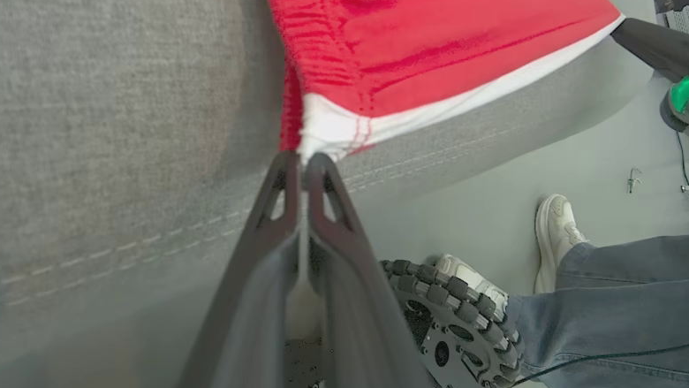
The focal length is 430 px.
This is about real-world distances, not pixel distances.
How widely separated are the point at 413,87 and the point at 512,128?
122mm

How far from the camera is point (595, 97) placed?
1.230 ft

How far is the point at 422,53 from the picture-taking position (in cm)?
17.0

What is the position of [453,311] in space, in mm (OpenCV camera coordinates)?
(106, 115, 460)

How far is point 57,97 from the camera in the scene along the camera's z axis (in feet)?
0.28

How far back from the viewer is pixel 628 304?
596mm

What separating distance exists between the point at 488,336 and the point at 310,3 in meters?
0.42

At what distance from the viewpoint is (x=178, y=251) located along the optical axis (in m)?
0.12

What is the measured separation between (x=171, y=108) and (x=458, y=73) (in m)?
0.13

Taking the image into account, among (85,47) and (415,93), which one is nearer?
(85,47)

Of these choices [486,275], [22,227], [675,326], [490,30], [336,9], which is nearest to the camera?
[22,227]

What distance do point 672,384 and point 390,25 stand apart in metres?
0.61

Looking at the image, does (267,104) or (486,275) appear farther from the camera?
(486,275)

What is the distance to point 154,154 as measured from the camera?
104 millimetres

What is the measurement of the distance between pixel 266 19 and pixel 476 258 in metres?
0.70

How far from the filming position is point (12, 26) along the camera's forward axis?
0.249 ft

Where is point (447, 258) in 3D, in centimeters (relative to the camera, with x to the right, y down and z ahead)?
(14.6, 9.1, 66.3)

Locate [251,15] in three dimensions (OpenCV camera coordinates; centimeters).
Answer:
(-2.7, -5.2, 11.8)

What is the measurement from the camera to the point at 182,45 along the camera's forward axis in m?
0.10

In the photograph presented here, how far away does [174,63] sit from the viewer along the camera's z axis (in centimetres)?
10.3

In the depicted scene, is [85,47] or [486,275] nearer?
[85,47]

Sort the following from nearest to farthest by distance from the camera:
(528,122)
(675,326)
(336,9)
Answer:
(336,9) < (528,122) < (675,326)

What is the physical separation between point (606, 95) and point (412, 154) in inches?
11.54
